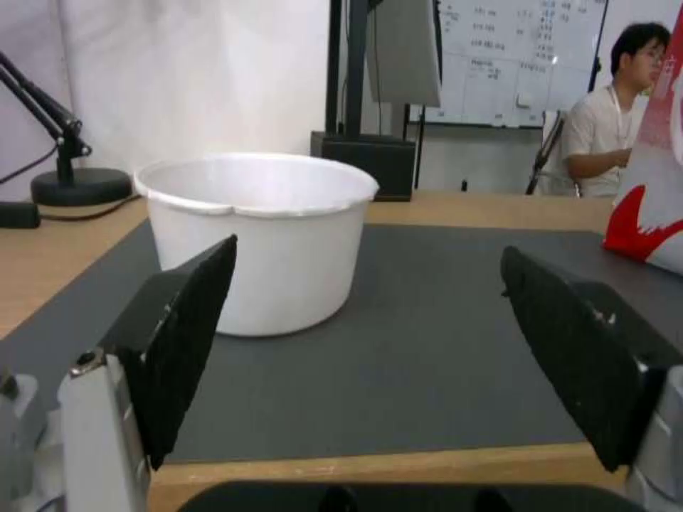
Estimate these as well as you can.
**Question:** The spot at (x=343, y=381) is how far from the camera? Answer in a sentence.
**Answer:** The spot at (x=343, y=381) lies at roughly 10 inches from the camera.

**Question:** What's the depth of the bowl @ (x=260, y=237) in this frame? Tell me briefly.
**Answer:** The camera depth at the bowl @ (x=260, y=237) is 10 inches.

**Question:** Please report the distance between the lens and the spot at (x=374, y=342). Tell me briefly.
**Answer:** The spot at (x=374, y=342) is at a depth of 12 inches.

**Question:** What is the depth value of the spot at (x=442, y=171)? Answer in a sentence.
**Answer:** The estimated depth of the spot at (x=442, y=171) from the camera is 122 inches.

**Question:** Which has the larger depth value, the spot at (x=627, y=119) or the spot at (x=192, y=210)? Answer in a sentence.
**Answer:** Measured from the camera, the farther of the spot at (x=627, y=119) and the spot at (x=192, y=210) is the spot at (x=627, y=119).

